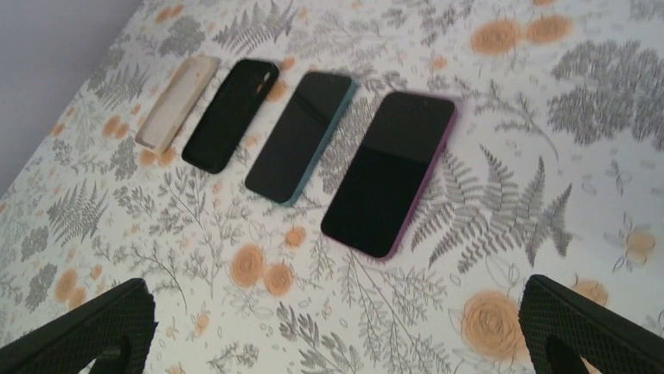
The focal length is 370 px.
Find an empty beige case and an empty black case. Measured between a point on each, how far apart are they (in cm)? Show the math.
Empty beige case: at (176, 101), depth ~ 52.8 cm
Empty black case: at (232, 114), depth ~ 44.9 cm
Difference across the image ~ 10.6 cm
Depth difference = 52.8 - 44.9 = 7.9 cm
Distance = sqrt(difference across the image**2 + depth difference**2) = sqrt(10.6**2 + 7.9**2) = 13.2 cm
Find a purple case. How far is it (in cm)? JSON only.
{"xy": [390, 170], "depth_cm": 30.9}
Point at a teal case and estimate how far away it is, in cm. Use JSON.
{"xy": [300, 136], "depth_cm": 37.5}
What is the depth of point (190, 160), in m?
0.44
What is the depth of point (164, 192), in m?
0.45
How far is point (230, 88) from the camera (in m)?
0.47
